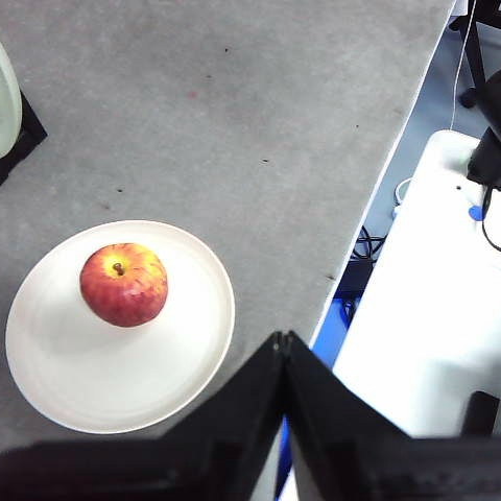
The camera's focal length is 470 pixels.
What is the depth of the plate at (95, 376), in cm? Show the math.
Real span ~ 19.3 cm
Edge pixels: (48, 254), (192, 398)
Span in the image = sqrt((192 - 48)**2 + (398 - 254)**2) = 204 px
Depth = focal length * real span / span in the image = 470 * 19.3 / 204 = 44.5 cm
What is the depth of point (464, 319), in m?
0.47
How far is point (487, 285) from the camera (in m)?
0.49
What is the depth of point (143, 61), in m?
0.61
